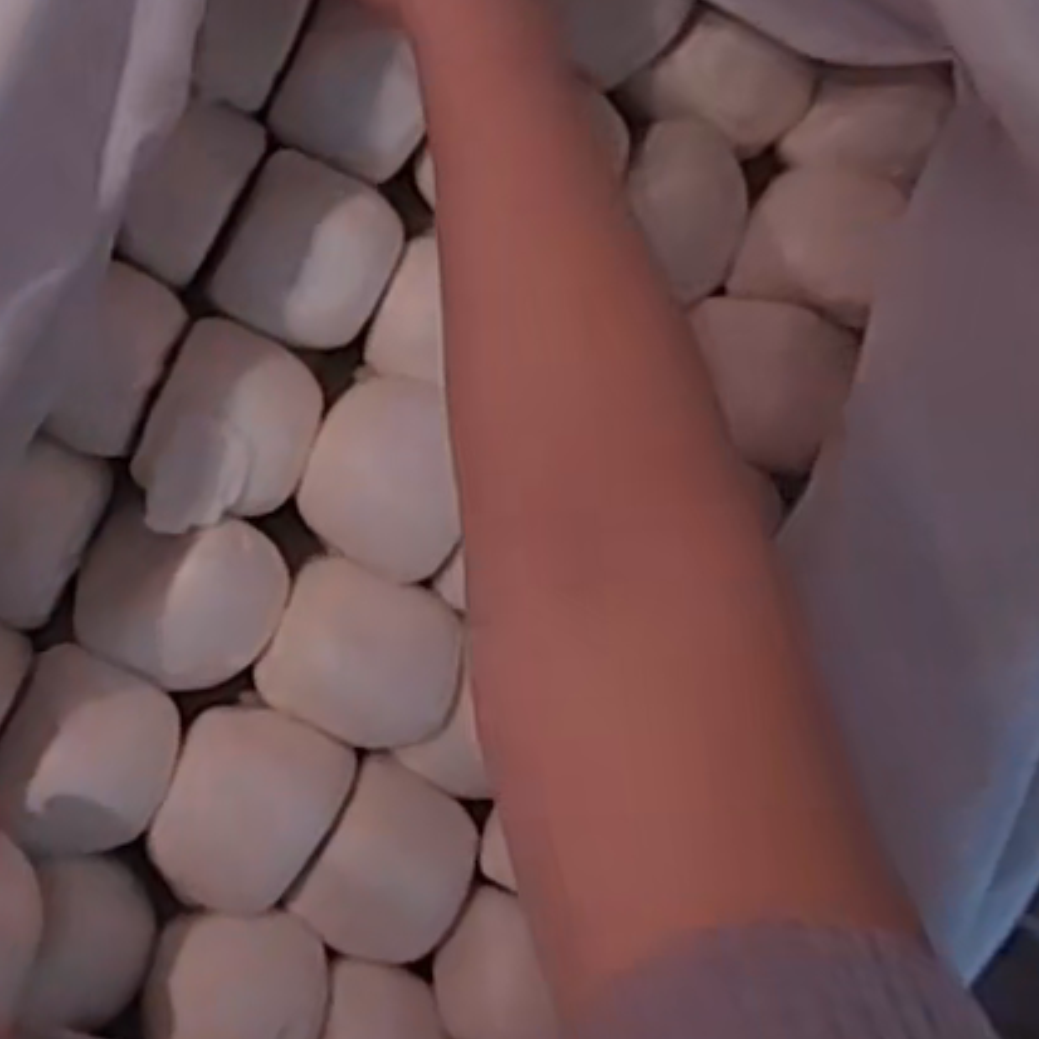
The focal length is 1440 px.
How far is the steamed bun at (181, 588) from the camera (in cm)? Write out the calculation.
Edges: (72, 596), (288, 596)
Real span ≈ 9.4 cm
Apparent span = 288 - 72 = 216 px
Depth = focal length × real span / apparent span = 1440 × 9.4 / 216 = 62.7 cm
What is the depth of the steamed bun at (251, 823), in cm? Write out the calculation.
Edges: (285, 716), (203, 911)
Real span ≈ 9.1 cm
Apparent span = √((285 - 203)² + (911 - 716)²) = 212 px
Depth = focal length × real span / apparent span = 1440 × 9.1 / 212 = 61.8 cm
